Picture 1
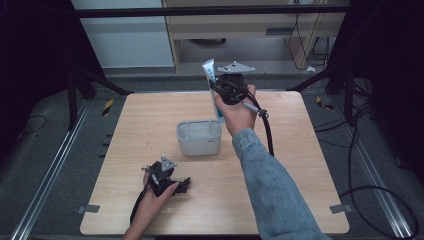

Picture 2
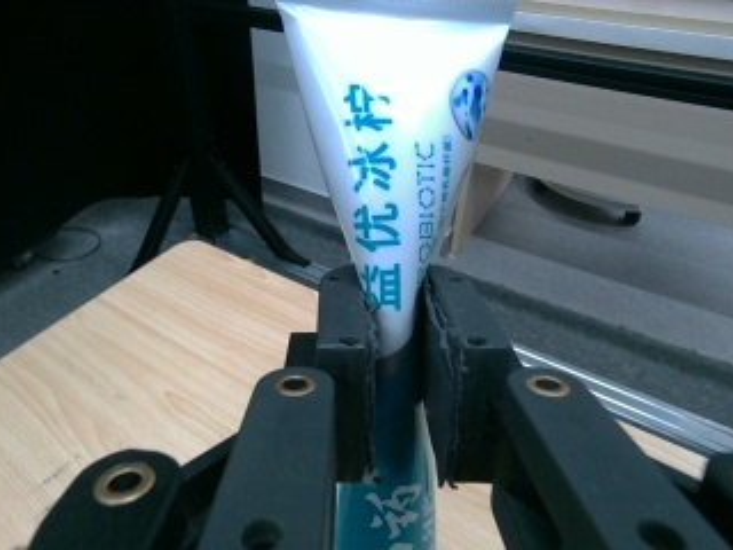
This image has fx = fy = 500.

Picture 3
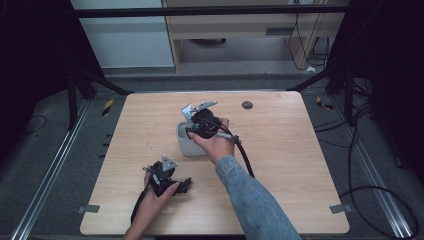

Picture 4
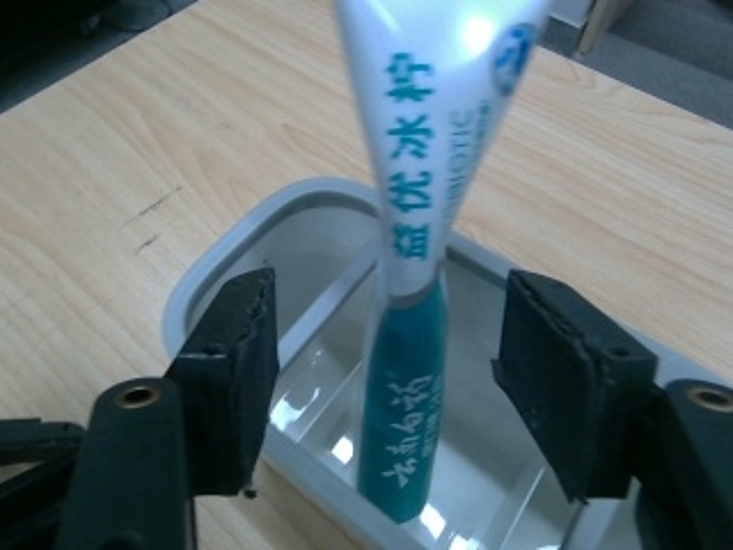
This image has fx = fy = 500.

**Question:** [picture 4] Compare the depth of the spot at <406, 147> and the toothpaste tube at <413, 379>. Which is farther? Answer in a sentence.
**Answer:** It's the toothpaste tube at <413, 379>.

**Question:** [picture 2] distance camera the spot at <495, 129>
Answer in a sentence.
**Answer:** I'd say 129.9 centimeters.

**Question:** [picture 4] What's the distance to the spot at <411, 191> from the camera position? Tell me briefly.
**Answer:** Looks like 8.4 centimeters.

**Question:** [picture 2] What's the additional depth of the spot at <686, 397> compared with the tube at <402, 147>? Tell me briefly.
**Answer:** Estimated 108.4 centimeters.

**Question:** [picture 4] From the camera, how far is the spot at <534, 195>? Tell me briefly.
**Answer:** Approximately 30.0 centimeters.

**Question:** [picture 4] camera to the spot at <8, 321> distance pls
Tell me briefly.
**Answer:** 25.1 centimeters or so.

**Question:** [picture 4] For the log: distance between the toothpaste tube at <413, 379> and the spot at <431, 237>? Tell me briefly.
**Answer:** 3.5 centimeters

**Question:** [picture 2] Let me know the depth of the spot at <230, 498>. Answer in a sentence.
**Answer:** The camera is 5.1 centimeters from the spot at <230, 498>.

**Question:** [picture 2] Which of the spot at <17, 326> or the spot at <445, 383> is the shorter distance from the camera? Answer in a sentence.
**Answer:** It's the spot at <445, 383>.

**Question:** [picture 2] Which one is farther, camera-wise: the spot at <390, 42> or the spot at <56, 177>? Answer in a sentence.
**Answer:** It would be the spot at <56, 177>.

